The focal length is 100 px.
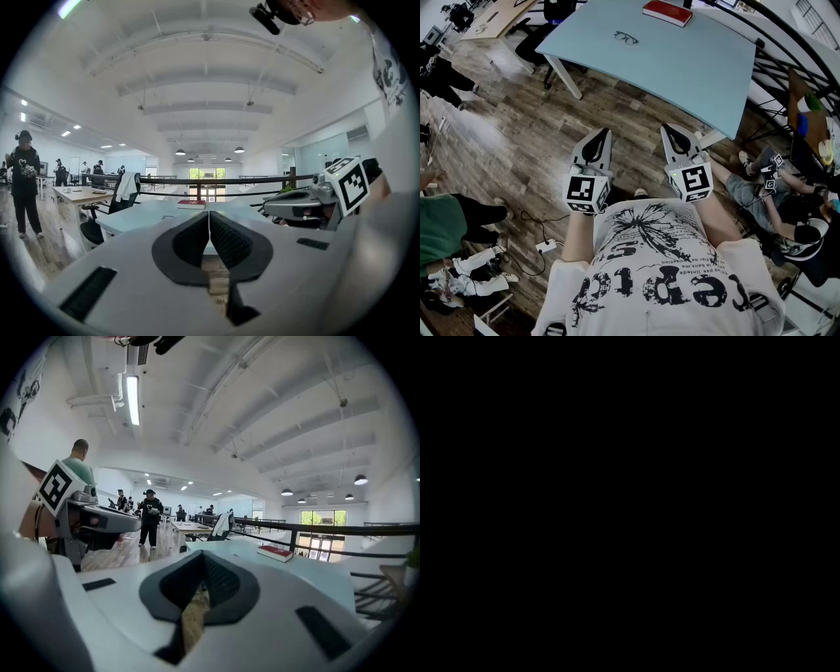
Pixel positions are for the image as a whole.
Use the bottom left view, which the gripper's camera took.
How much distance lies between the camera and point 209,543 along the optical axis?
101.3 centimetres

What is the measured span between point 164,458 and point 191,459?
37.71 inches

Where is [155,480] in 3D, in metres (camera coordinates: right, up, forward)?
(-2.663, 1.183, 4.903)

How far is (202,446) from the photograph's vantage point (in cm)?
352.5

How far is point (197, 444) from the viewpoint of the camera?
10.933ft

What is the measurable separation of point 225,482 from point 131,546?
389.1 centimetres

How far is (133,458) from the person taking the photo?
2595 mm

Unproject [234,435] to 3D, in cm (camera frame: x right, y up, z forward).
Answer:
(87.0, 206.2, 265.7)

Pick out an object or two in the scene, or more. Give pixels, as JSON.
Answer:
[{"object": "table", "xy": [308, 576]}]

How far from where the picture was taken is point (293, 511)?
4859 millimetres

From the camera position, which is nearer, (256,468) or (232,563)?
(232,563)

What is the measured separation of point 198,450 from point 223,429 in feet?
4.106

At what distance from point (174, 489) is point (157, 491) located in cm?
90.0

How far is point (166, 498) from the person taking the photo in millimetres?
4991

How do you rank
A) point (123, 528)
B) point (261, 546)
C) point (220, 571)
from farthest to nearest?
point (261, 546) → point (123, 528) → point (220, 571)

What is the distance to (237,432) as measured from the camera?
2.524 m

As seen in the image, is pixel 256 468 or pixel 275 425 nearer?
pixel 275 425

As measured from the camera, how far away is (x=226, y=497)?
5.124 meters
